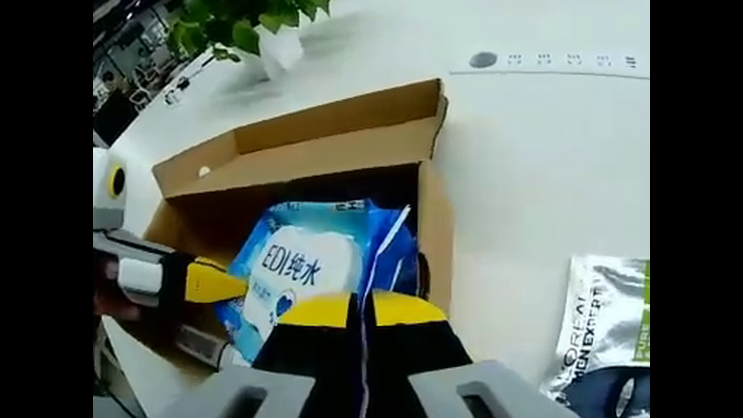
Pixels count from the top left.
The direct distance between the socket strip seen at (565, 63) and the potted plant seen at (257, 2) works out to 0.534 m.
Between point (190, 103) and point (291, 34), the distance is 0.475 m.
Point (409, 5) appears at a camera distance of 0.592 m.
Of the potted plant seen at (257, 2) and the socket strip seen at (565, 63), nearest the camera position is the socket strip.
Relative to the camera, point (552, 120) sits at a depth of 0.266 m.
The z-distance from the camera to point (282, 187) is 0.235 m.
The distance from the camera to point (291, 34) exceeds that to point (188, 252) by 0.270 m.
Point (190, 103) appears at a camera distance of 0.824 m.
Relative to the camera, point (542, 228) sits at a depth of 0.216 m.
